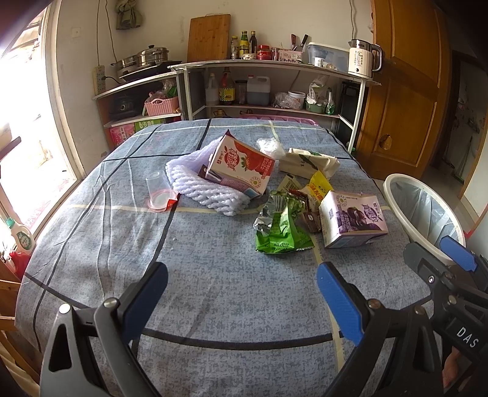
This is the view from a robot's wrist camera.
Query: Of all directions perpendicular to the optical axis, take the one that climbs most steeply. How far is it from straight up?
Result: 40°
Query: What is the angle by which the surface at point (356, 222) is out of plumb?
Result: 77°
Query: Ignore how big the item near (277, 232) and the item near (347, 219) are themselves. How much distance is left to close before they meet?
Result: 0.012m
